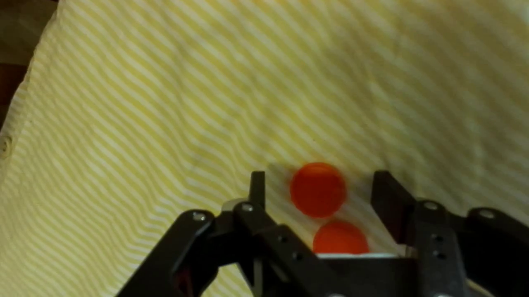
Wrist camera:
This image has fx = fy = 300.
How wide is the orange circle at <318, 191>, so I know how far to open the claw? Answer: 1.2 in.
